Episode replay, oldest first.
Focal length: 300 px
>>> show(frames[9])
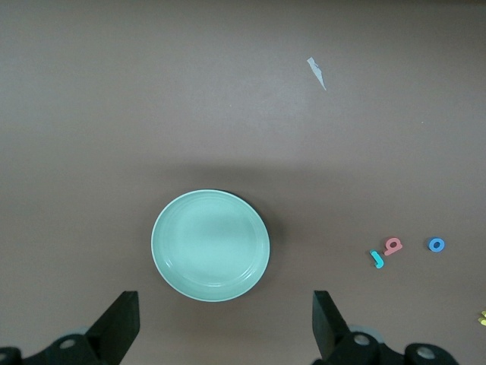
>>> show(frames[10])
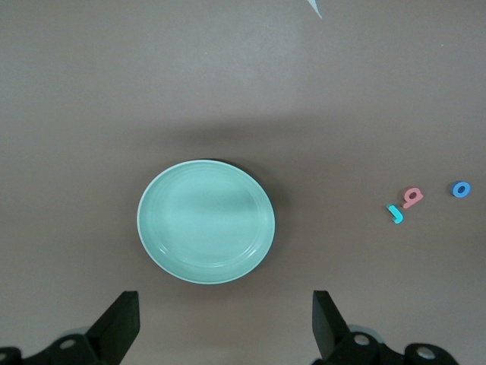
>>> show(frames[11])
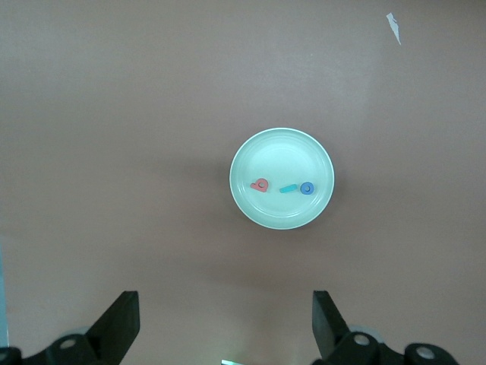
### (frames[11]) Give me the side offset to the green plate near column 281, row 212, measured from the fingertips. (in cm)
Right: 8.2 centimeters

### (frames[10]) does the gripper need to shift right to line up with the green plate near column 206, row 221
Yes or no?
No

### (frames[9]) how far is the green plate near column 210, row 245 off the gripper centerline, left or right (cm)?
Left: 5.0 centimeters

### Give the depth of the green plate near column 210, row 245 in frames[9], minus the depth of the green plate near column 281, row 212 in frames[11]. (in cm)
-8.2 centimeters

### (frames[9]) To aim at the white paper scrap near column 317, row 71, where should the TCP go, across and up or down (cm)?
Right: 12.1 centimeters, up: 21.3 centimeters

